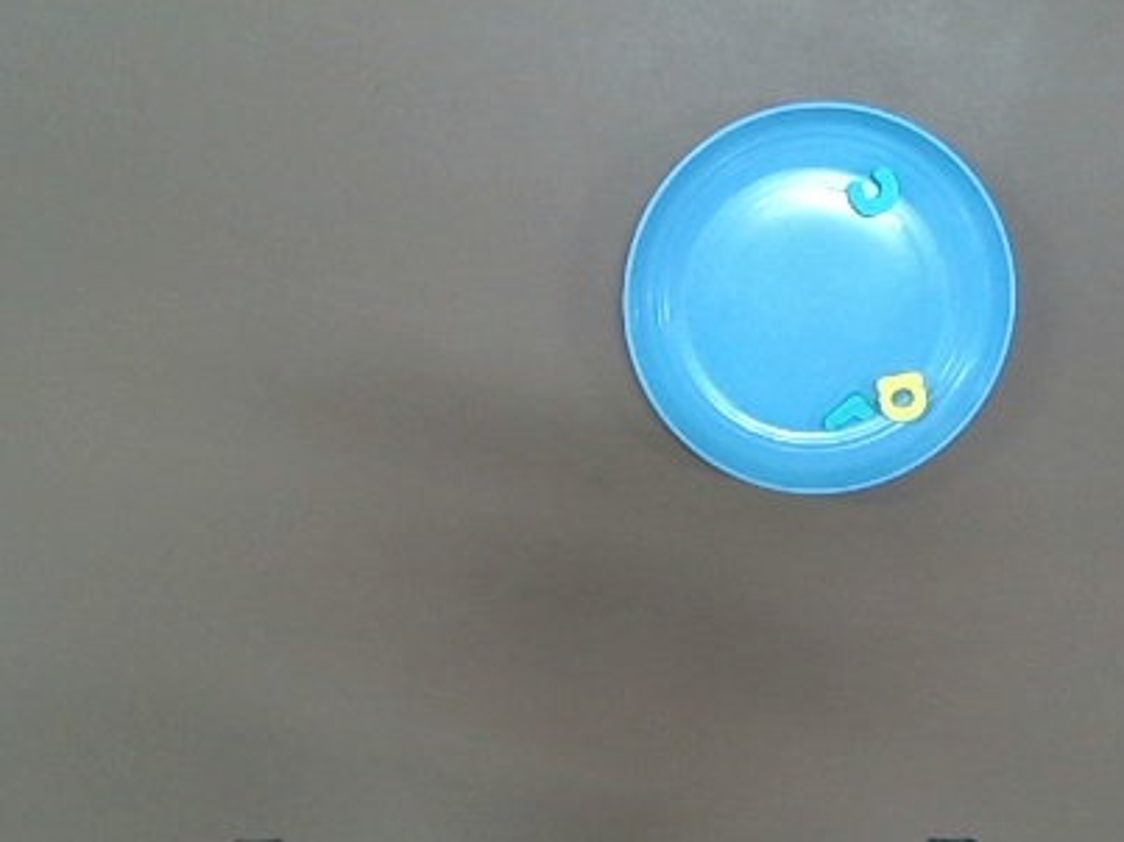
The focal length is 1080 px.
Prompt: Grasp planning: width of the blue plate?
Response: 19.8 cm

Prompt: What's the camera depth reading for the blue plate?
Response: 56.6 cm

